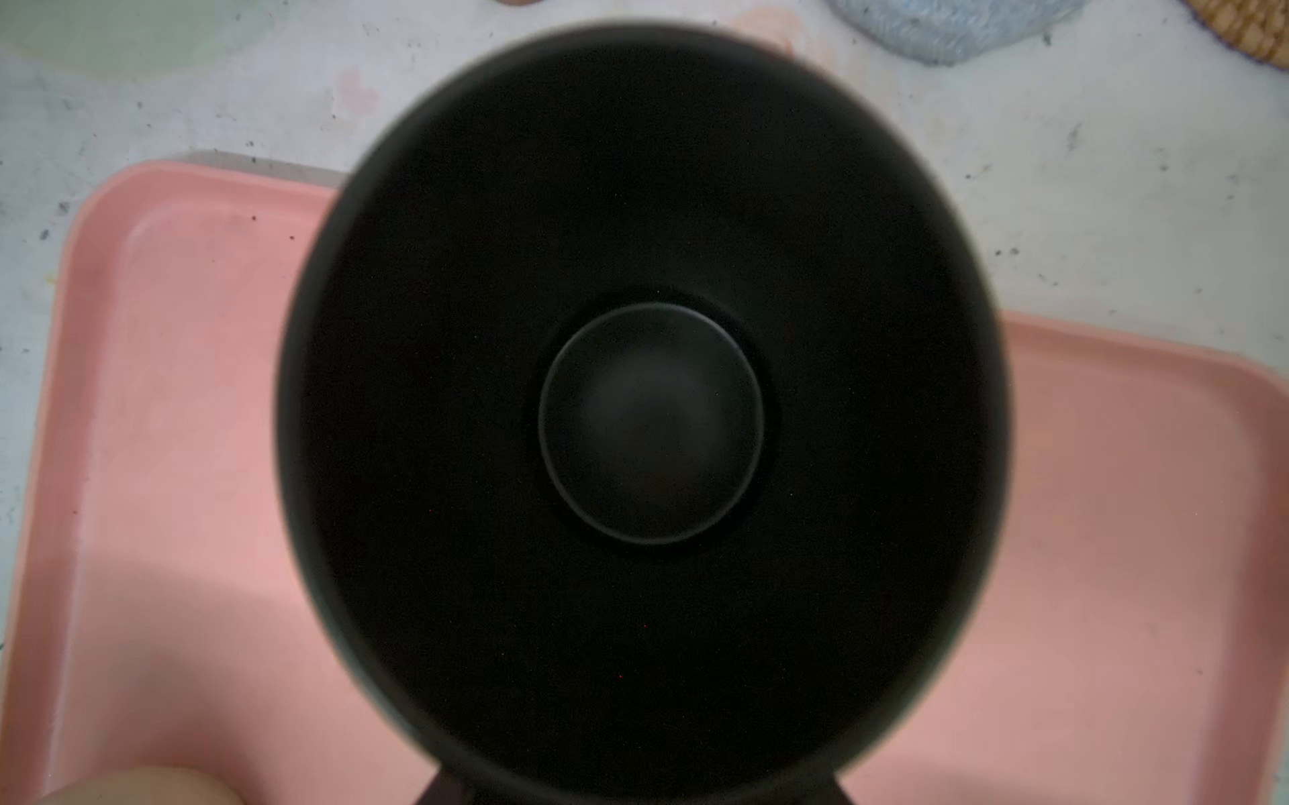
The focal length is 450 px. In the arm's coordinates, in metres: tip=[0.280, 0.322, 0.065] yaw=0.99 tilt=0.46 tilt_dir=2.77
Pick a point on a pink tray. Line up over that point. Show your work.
Pink tray: pixel (1108, 694)
Going straight down, the gripper lands at: (642, 590)
Offset right in the picture ≈ 0.141 m
Offset up in the picture ≈ -0.026 m
Picture right, in the arm's axes = (cos(yaw), sin(yaw)) = (cos(0.99), sin(0.99)) = (0.549, 0.836)
Picture up, in the arm's axes = (-sin(yaw), cos(yaw)) = (-0.836, 0.549)
Move = offset right × picture right + offset up × picture up = 0.141 × (0.549, 0.836) + (-0.026) × (-0.836, 0.549) = (0.099, 0.104) m
Target = tip + move = (0.280, 0.322) + (0.099, 0.104) = (0.379, 0.426) m
Distance to move = √(0.099² + 0.104²) = 0.144 m
Lined up before the move (within 0.02 m)? 0.144 ≥ 0.02, so no
